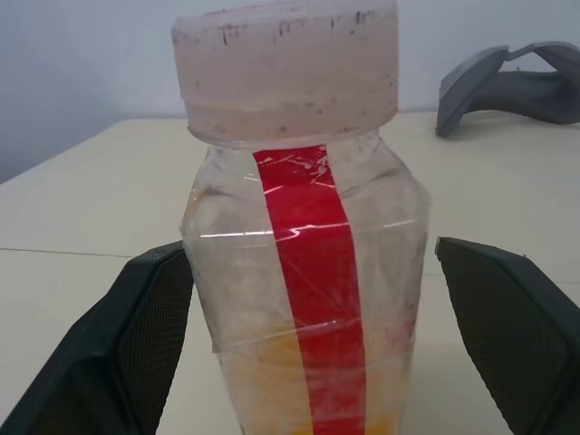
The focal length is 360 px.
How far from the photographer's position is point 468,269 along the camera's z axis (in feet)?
0.277

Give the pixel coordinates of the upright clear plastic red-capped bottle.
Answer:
[304,263]

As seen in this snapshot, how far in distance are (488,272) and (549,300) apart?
14 mm

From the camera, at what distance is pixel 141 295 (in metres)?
0.065

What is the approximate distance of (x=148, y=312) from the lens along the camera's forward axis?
66 millimetres

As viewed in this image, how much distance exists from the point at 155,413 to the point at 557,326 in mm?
73

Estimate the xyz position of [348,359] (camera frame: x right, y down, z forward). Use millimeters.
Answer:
(12, 31, 79)

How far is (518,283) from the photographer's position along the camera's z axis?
0.224ft

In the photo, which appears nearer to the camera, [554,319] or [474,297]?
[554,319]

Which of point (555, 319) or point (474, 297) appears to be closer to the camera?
point (555, 319)

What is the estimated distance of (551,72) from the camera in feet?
1.417

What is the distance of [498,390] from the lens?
0.073 meters

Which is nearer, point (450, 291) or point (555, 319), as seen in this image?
point (555, 319)

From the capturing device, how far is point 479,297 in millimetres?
80

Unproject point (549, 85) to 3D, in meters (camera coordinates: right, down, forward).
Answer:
(0.311, -0.160, 0.440)

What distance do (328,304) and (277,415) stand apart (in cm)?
3.7

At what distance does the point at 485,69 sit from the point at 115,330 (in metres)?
0.469

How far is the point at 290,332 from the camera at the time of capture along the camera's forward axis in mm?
74
